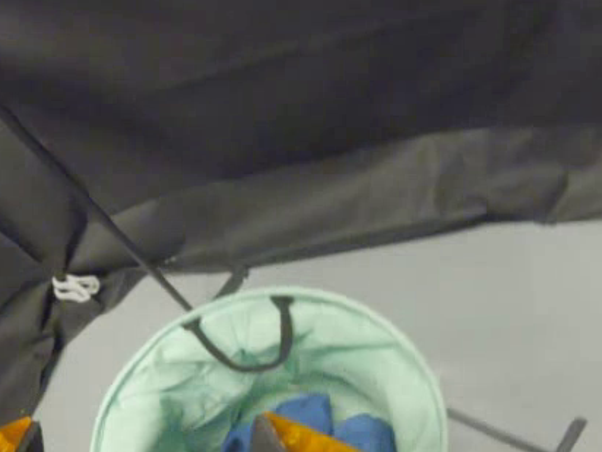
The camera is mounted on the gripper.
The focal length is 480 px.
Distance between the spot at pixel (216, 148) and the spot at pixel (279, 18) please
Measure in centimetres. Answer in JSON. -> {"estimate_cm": 28.9}
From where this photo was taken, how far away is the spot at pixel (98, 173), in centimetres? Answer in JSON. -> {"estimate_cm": 80.6}
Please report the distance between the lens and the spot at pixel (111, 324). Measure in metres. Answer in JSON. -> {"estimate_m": 1.008}
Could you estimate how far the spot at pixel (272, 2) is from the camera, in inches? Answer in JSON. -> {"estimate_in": 22.5}
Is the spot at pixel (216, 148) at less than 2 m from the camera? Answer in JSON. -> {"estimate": true}
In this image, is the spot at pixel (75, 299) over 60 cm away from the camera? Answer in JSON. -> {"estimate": true}
